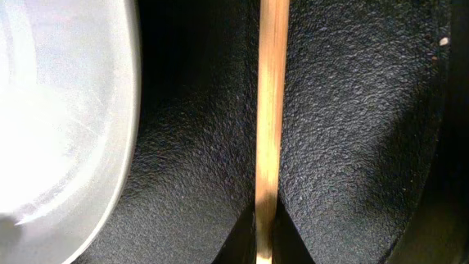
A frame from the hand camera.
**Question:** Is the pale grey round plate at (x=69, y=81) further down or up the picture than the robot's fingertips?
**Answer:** In the picture, the pale grey round plate at (x=69, y=81) appears further up.

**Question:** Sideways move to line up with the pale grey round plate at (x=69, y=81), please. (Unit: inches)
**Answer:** It's 2.2 inches to the left.

